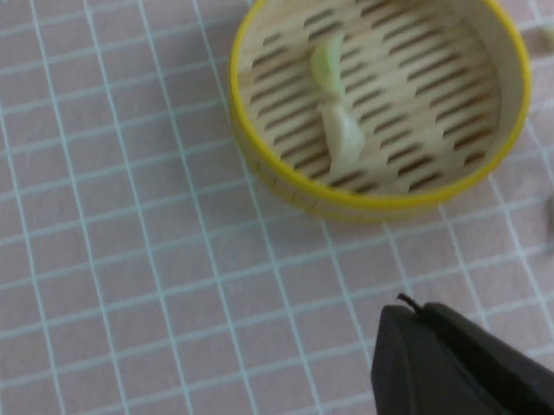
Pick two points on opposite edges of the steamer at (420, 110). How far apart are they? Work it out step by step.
Real span ≈ 21.2 cm
Edge pixels: (228, 110), (527, 110)
Span in pixels = 527 − 228 = 299 px
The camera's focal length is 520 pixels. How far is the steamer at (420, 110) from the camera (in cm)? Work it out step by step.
Distance = focal length × real span / span in pixels = 520 × 21.2 / 299 = 36.9 cm
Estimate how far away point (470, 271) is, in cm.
41.7
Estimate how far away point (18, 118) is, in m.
0.456
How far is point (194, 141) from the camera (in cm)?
44.5
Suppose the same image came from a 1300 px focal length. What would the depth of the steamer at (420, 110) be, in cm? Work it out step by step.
Distance = focal length × real span / span in pixels = 1300 × 21.2 / 299 = 92.2 cm
